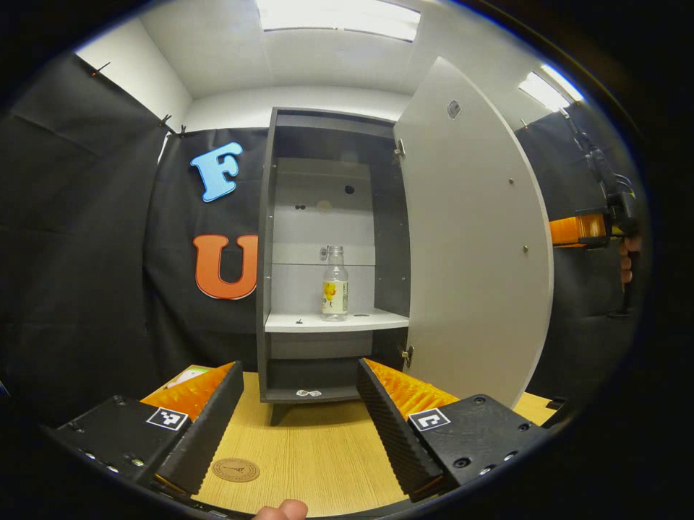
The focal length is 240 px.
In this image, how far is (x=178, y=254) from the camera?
0.708 metres

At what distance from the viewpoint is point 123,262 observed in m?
0.603

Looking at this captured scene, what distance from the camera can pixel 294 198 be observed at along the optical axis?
0.583 m

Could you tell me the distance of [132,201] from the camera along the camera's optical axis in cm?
64.2

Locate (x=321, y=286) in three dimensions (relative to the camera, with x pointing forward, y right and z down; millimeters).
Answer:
(580, -64, 76)

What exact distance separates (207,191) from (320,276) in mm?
632

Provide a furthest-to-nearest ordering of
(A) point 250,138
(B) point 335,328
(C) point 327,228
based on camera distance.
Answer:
(A) point 250,138 > (C) point 327,228 > (B) point 335,328

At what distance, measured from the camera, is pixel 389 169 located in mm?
536

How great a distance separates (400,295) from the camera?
0.496 metres

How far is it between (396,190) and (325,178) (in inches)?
8.45

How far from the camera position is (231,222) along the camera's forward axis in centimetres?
77.7

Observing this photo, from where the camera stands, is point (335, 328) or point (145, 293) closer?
point (335, 328)

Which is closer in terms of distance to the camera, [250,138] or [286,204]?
[286,204]

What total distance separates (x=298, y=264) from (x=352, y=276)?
142mm

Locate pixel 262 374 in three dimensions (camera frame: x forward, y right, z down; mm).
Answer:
(363, -149, 246)

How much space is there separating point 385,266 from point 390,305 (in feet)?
0.357

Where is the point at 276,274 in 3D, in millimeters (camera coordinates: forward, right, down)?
(554, -174, 40)

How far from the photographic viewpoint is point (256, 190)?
2.677 ft

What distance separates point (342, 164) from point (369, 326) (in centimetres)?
50.4

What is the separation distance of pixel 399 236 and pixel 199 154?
93.3 cm

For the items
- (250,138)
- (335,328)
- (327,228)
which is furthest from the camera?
(250,138)

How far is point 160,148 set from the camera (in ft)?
2.409

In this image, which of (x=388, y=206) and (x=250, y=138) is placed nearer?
(x=388, y=206)
